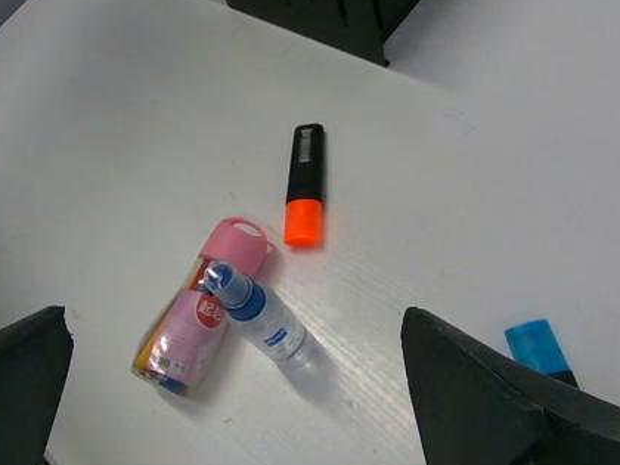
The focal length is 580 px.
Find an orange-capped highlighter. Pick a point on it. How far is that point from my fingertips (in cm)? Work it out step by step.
Where the fingertips would meet: at (233, 321), depth ~ 14.9 cm
Orange-capped highlighter: at (307, 163), depth ~ 44.0 cm
Ahead = object depth - fingertip depth = 44.0 - 14.9 = 29.1 cm
Right of the fingertips ~ 4.5 cm
Down from the fingertips ~ -8.3 cm
Distance = sqrt(ahead**2 + right**2 + down**2) = sqrt(29.1**2 + 4.5**2 + (-8.3)**2) = 30.6 cm
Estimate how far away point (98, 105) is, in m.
0.572
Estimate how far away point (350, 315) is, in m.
0.393
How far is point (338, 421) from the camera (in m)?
0.365
